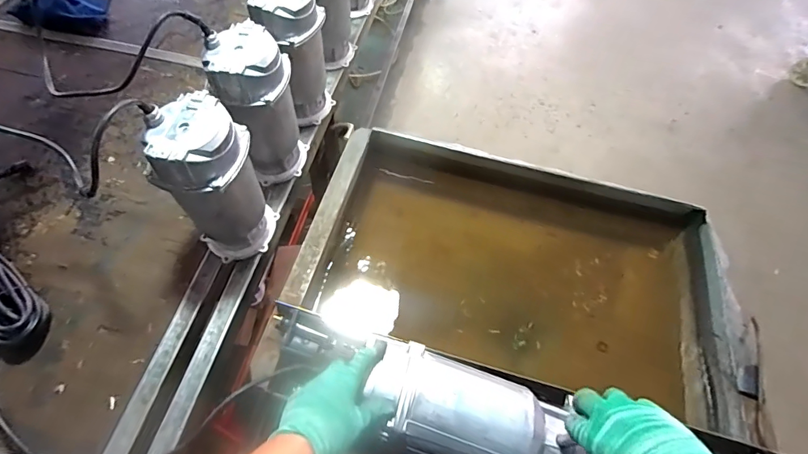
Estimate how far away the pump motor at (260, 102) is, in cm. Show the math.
Opposite edges: (221, 31), (298, 175)
True size ≈ 29.7 cm
Apparent size = sqrt((298 - 221)^2 + (175 - 31)^2) = 163 px
Focal length ≈ 440 px
Distance = focal length * true size / apparent size = 440 * 29.7 / 163 = 80.2 cm
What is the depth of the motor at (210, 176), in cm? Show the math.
Opposite edges: (145, 112), (265, 250)
True size ≈ 29.2 cm
Apparent size = sqrt((265 - 145)^2 + (250 - 112)^2) = 183 px
Distance = focal length * true size / apparent size = 440 * 29.2 / 183 = 70.2 cm
